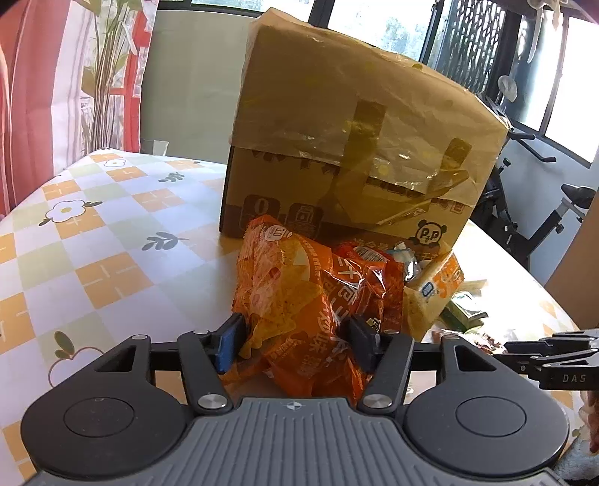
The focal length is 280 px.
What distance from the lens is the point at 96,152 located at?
0.43 metres

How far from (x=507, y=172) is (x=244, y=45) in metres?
1.78

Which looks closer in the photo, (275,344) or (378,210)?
(275,344)

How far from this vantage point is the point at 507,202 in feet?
4.76

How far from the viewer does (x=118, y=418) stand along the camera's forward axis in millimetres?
47

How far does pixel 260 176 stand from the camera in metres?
0.26

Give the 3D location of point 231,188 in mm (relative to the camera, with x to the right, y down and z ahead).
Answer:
(-61, -63, 262)

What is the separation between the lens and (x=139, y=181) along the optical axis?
1.179ft

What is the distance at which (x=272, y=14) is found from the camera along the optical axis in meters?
0.17

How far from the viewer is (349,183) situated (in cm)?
26.2

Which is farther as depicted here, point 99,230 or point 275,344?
point 99,230

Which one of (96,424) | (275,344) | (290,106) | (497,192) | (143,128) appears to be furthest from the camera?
(497,192)

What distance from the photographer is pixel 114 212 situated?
27.6 cm

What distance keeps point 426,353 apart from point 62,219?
356mm

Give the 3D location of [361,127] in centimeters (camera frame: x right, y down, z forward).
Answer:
(6.1, -11.6, 23.4)

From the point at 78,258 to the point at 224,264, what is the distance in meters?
0.14

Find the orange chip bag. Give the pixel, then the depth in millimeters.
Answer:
(285, 299), 127 millimeters

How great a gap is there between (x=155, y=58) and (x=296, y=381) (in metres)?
1.51
